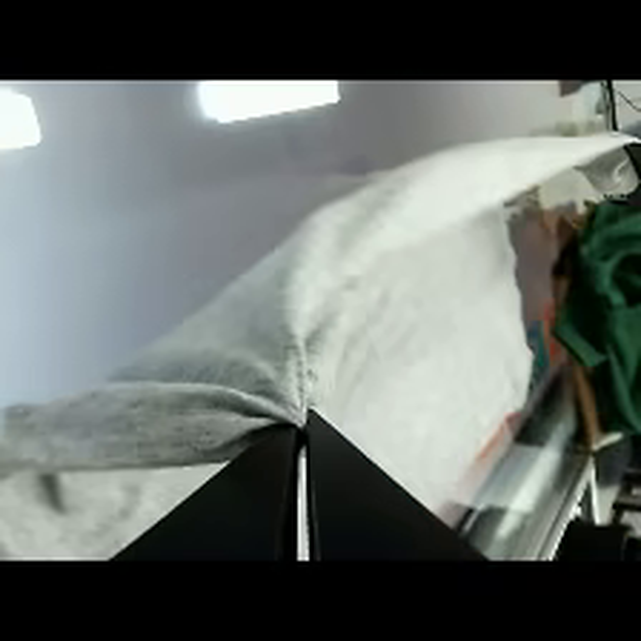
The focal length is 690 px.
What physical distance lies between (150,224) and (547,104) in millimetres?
712

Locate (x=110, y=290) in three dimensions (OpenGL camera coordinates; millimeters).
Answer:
(-95, 21, -345)

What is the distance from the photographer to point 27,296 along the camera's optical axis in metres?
0.31

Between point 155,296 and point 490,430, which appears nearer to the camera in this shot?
point 155,296

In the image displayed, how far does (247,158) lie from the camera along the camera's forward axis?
42.7 cm

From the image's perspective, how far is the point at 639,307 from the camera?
2.933 feet

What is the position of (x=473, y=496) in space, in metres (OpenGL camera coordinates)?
(0.186, -0.176, -0.731)

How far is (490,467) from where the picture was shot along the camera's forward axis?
0.77m

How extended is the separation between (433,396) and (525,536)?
274 millimetres

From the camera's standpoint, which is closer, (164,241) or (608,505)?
(164,241)

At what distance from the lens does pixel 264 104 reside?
17.37 inches

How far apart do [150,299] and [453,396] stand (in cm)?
39.8

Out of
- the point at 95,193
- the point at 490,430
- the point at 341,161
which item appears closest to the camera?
the point at 95,193

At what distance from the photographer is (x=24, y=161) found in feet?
1.01

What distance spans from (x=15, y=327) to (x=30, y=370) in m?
0.02

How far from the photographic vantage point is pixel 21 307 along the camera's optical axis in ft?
1.01

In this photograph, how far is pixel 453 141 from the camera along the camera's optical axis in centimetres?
67.2

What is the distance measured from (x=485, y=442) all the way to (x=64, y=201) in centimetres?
55.7

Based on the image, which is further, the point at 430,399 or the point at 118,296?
the point at 430,399

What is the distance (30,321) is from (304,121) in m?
0.25

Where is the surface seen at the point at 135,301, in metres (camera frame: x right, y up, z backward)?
(-0.085, 0.015, -0.357)

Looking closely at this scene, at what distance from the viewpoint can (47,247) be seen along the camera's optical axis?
12.51 inches

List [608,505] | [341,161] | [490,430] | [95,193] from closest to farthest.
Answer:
[95,193] → [341,161] → [490,430] → [608,505]
